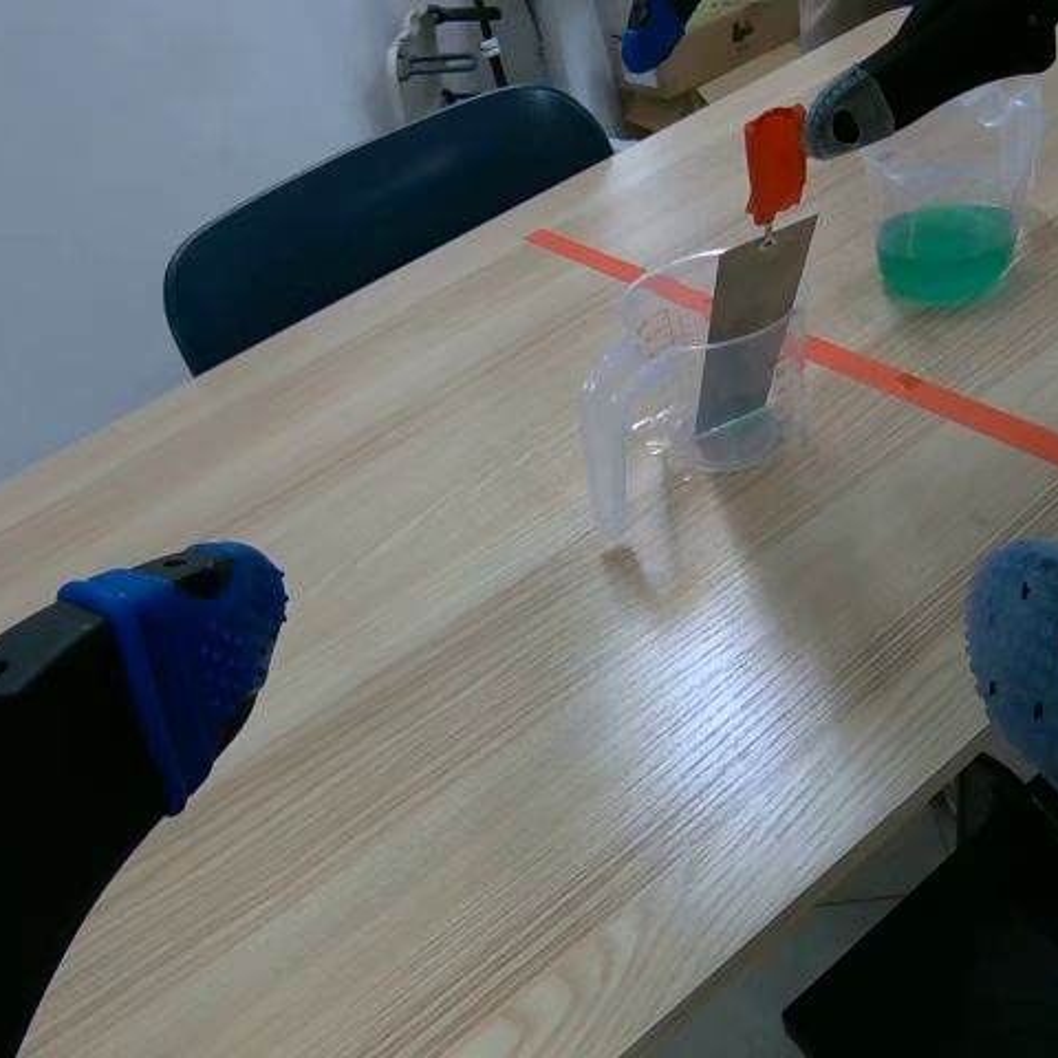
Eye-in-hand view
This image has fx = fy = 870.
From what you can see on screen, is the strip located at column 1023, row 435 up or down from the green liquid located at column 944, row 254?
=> Down.
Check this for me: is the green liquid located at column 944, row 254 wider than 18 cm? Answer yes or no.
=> No.
